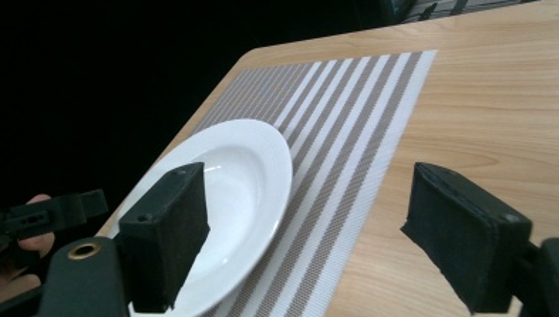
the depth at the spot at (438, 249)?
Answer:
0.083 m.
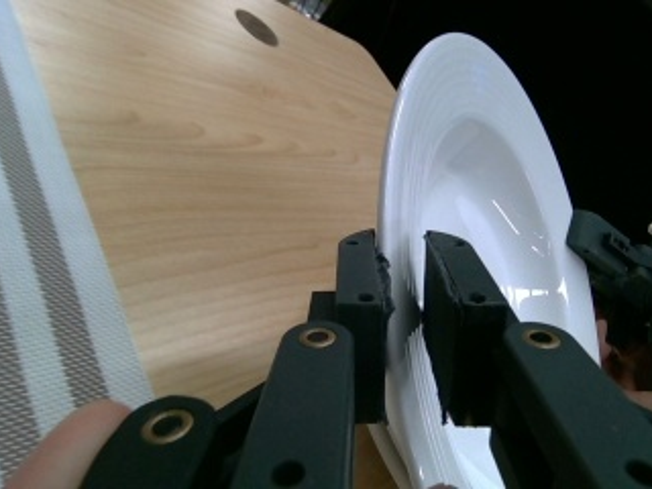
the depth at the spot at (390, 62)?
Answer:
1.467 m.
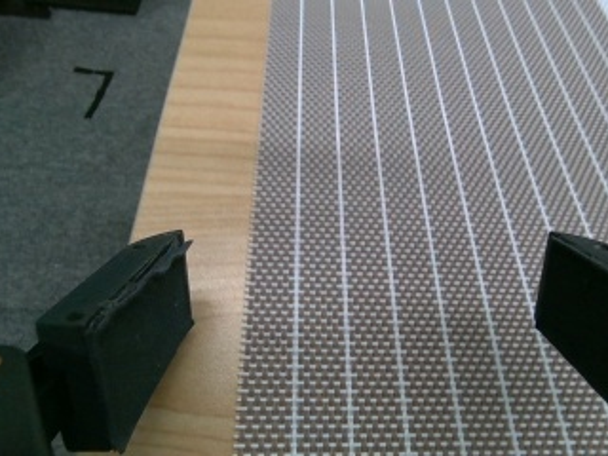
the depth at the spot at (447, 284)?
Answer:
0.110 m.
